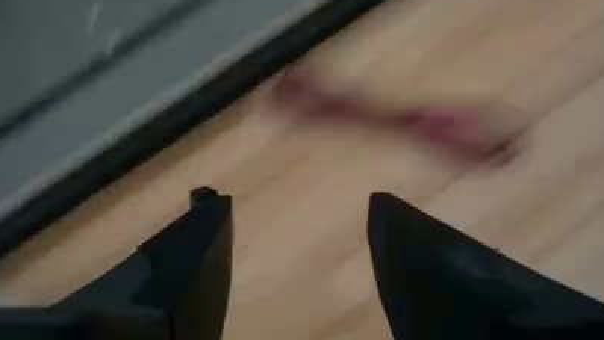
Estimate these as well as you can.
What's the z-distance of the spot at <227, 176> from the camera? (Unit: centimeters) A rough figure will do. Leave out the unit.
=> 31
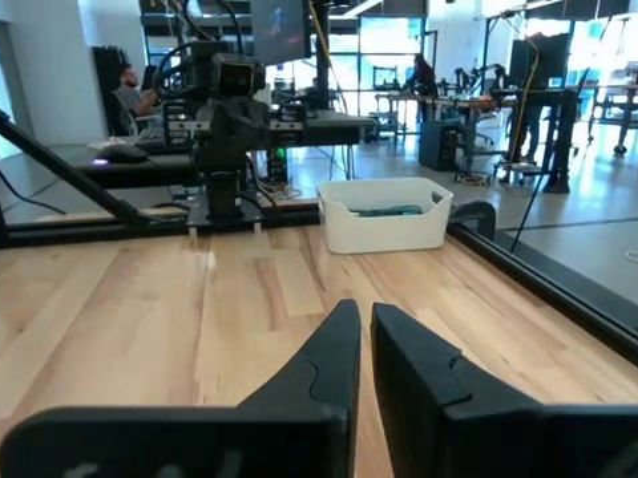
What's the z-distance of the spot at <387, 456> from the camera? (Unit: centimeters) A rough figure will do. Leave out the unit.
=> 30
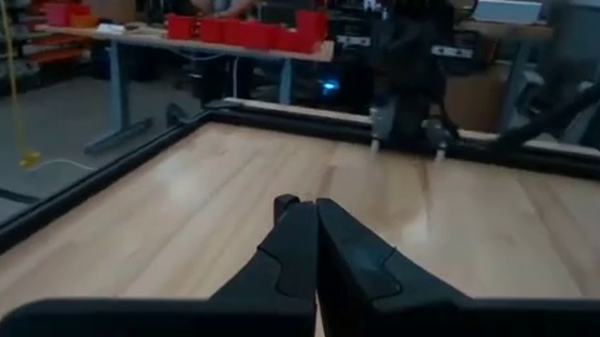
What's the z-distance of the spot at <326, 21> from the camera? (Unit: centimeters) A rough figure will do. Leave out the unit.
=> 229
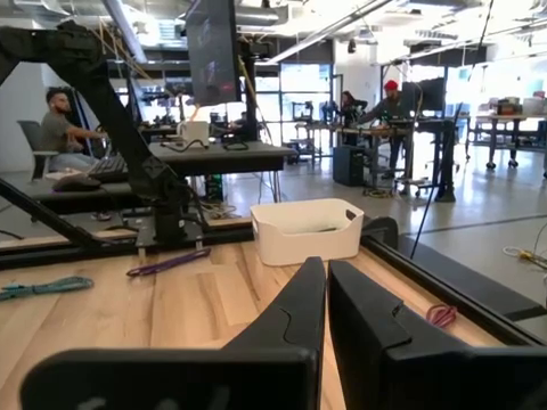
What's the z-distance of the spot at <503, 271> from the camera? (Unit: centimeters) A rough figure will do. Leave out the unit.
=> 233
